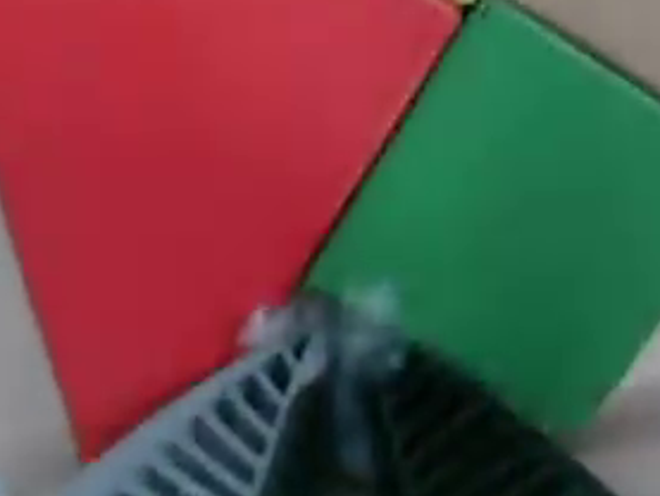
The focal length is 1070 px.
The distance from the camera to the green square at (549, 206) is 10.6cm.
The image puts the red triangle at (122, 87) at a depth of 10.3cm.
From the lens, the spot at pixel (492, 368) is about 11.3cm away.
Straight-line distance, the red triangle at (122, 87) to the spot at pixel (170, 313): 2.3cm.
